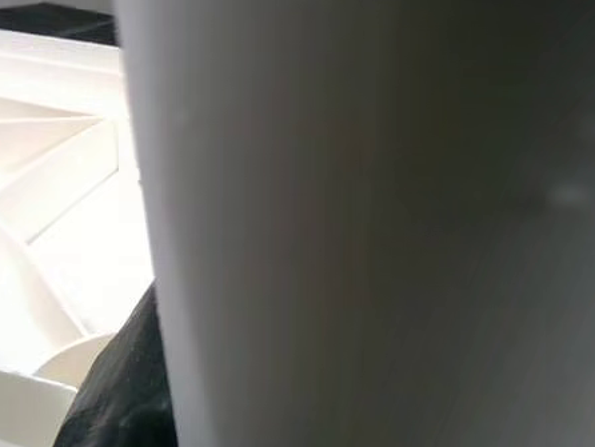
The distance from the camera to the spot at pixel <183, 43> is 5 cm.
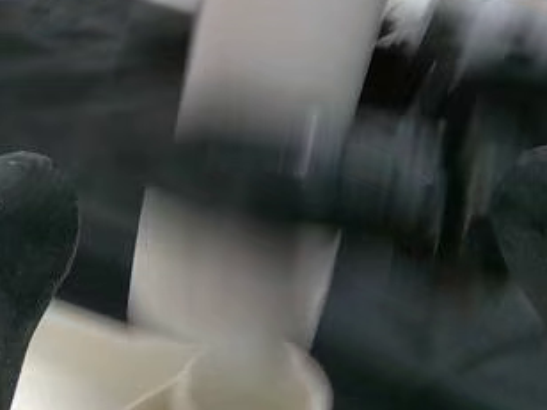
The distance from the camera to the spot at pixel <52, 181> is 9 cm.
